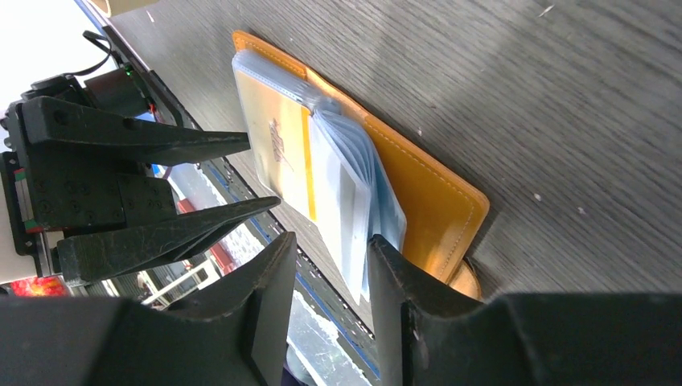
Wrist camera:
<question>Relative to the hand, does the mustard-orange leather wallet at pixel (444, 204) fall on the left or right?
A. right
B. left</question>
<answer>A</answer>
